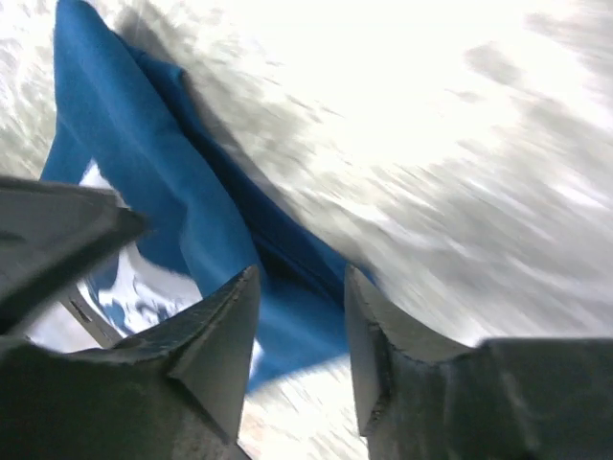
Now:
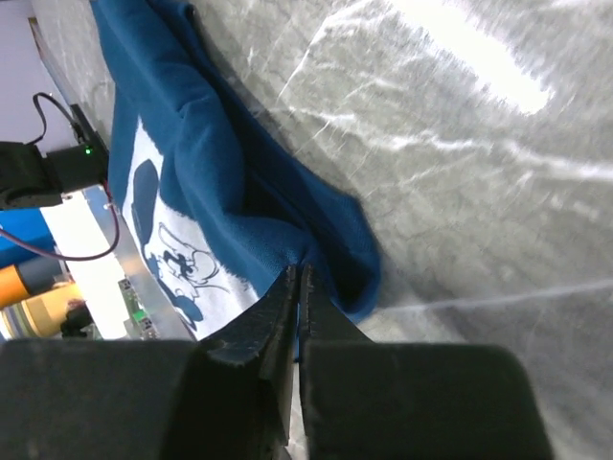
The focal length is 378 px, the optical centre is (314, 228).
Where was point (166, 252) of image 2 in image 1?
[140, 302]
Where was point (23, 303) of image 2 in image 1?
out of view
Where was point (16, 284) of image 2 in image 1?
out of view
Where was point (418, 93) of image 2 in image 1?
[444, 211]
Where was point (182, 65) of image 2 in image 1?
[187, 139]
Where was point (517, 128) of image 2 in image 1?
[520, 250]
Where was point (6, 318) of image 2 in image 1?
out of view
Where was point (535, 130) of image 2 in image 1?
[532, 254]
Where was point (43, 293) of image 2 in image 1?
out of view
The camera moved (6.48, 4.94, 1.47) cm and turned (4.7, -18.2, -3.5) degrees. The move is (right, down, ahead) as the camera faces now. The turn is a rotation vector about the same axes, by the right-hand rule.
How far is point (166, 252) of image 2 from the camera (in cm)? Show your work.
In image 1: (140, 302)
Lens distortion: small
With the camera's turn undone = (140, 302) rotated by (-4.7, 18.2, 3.5) degrees = (264, 320)
Shift in x = 264 - 166 = 98 px
Pixels from centre = 264 - 314 = -50 px
Depth = (focal length * move right - pixels from centre * move ahead) / shift = (378 * 6.48 - (-50) * 1.47) / 98 = (2449.44 - (-73.5)) / 98 = 2522.94 / 98 = 25.7 cm
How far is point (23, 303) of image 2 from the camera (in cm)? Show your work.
In image 1: out of view, so can't triangulate
Depth ~ 236.9 cm
